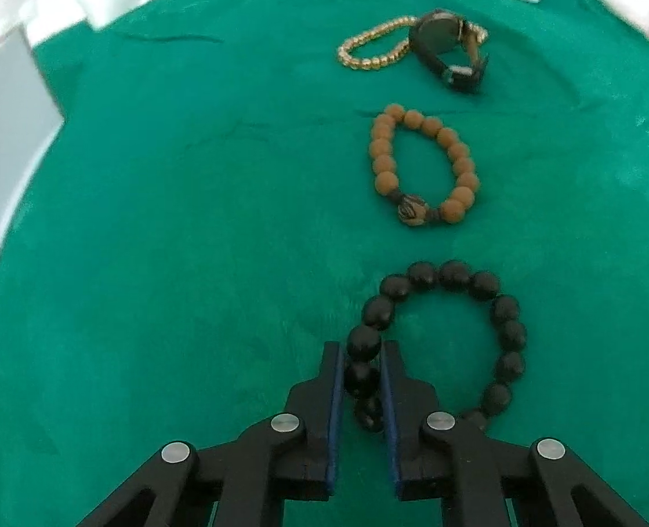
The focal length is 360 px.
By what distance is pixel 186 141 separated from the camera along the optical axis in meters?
0.195

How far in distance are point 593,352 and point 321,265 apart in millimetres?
129

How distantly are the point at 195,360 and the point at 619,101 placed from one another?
1.193 ft

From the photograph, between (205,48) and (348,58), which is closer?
(348,58)

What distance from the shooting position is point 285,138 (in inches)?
7.50

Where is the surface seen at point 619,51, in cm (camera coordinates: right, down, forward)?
(36.1, -27.1, 27.2)

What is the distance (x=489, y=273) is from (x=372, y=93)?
140 mm

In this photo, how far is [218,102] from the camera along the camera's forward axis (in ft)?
0.693

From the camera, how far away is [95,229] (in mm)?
168

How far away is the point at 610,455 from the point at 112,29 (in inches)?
22.05

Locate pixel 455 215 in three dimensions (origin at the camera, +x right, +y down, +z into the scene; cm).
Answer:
(5.9, -2.2, 15.4)

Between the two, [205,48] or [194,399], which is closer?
[194,399]

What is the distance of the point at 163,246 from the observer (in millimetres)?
160

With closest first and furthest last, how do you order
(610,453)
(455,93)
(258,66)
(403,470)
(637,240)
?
(403,470) < (610,453) < (637,240) < (455,93) < (258,66)

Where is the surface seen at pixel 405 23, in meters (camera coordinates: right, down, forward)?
(0.066, -0.209, 0.254)

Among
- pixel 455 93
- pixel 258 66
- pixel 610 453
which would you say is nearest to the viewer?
pixel 610 453

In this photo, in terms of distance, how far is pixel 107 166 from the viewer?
0.626ft

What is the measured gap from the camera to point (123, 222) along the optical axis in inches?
6.63

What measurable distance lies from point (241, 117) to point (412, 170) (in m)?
0.108

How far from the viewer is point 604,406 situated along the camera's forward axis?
4.32 inches

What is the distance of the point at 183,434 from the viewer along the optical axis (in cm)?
11.9

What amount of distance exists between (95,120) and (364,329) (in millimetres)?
249

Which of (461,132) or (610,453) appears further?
(461,132)
